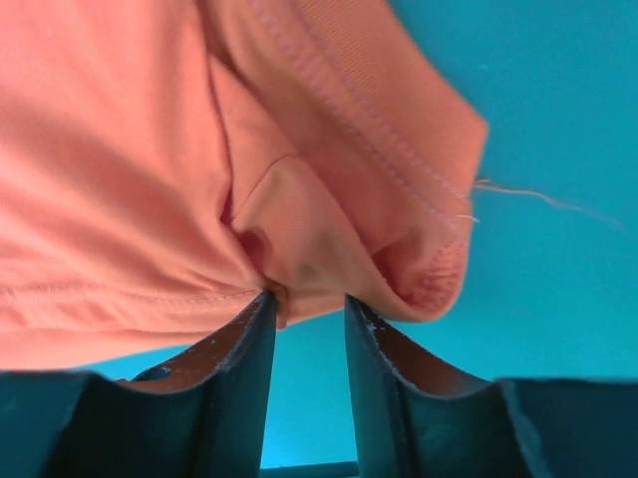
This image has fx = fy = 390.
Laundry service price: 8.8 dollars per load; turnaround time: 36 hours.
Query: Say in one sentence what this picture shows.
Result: A gripper with two dark fingers is at a crumpled orange piece of fabric lying on a teal surface.
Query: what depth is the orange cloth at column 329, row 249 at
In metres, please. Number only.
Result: 0.124
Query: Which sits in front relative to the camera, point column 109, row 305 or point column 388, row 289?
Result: point column 388, row 289
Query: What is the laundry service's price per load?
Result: The price is 8.8 dollars per load.
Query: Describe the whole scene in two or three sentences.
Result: A folded, stitched orange cloth covers much of the upper left of the view, with a loose thread trailing from its right edge. It lies on a plain teal surface. Two dark gripper fingers reach in from the bottom, with their tips at the cloth's lower edge.
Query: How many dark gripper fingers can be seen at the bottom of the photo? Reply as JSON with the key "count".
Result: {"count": 2}
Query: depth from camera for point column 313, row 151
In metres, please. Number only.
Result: 0.120
